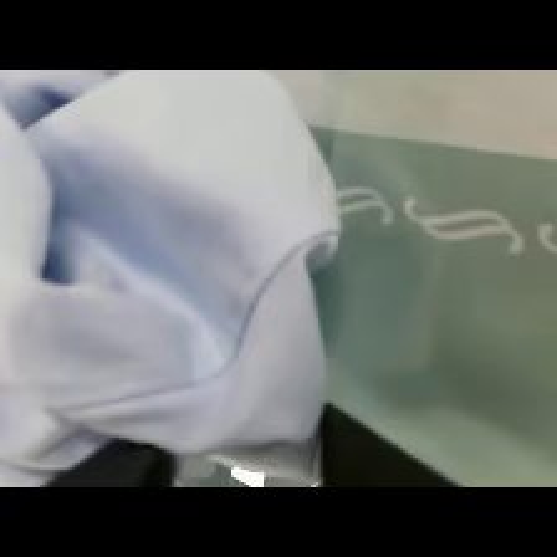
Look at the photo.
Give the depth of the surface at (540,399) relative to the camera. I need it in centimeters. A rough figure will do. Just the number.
14
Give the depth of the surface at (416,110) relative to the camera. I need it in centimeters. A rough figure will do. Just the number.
15
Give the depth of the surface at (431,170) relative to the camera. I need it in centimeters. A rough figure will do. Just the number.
15
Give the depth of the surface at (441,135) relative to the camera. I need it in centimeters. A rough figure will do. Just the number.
14
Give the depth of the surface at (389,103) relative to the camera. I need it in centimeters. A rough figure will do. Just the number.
15
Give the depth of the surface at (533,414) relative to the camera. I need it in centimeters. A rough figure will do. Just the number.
14
